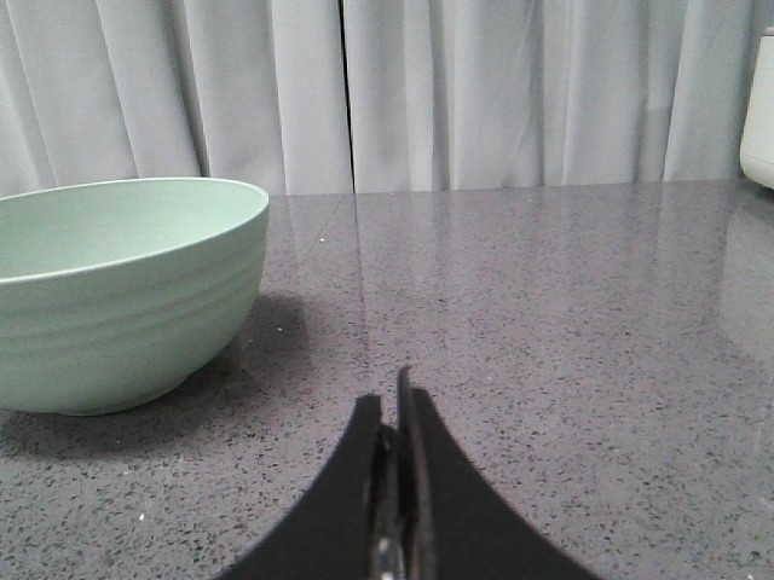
Q1. How far in front of the tool tip does the bowl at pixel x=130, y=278 sit along the approach axis, ignoring sideways offset (mm)? Format: JSON
A1. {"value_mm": 131}

Q2. Sideways distance, fingertips to the bowl (mm)? Format: JSON Positive means right.
A2. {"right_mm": -108}

